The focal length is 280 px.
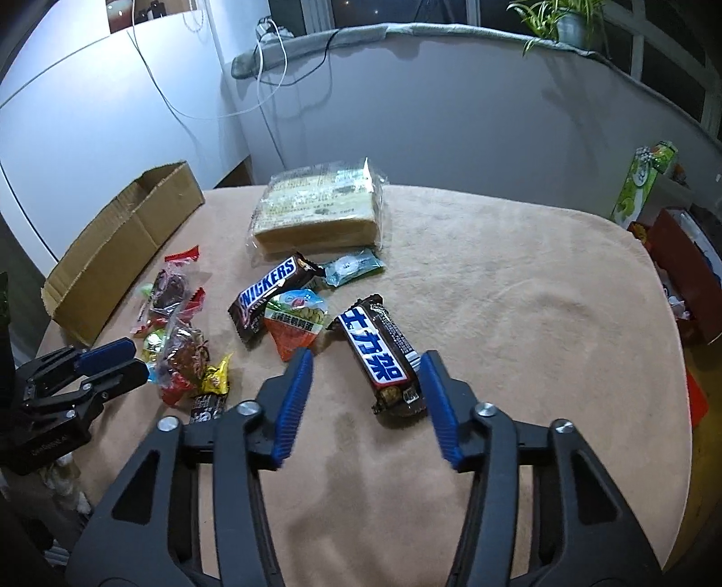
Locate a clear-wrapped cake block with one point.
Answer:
(316,212)

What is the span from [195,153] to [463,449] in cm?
76.1

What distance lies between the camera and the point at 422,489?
112mm

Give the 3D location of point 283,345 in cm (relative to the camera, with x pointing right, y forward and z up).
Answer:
(-5.1, 16.9, -3.8)

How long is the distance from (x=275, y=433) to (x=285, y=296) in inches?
4.71

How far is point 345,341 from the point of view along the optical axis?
175 millimetres

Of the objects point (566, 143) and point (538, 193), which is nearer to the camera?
point (566, 143)

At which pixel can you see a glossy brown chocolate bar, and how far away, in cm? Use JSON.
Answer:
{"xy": [384, 357], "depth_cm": 14.5}

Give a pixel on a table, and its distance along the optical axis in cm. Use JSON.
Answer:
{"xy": [519, 289], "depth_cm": 18.1}

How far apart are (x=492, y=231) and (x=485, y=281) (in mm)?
58

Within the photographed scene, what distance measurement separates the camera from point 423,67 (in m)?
0.454

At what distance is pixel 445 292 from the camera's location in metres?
0.188

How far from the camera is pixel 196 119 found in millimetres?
513

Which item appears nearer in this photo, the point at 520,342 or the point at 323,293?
the point at 520,342

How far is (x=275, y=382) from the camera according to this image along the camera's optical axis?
0.093 m

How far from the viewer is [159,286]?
0.191 meters

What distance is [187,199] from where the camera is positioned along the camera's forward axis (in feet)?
0.957

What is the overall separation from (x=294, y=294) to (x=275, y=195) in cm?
10.9

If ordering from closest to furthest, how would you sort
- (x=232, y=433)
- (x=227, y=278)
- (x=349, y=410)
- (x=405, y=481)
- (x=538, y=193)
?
1. (x=232, y=433)
2. (x=405, y=481)
3. (x=349, y=410)
4. (x=227, y=278)
5. (x=538, y=193)

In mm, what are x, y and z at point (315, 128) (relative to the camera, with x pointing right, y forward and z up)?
(-124, 641, 411)
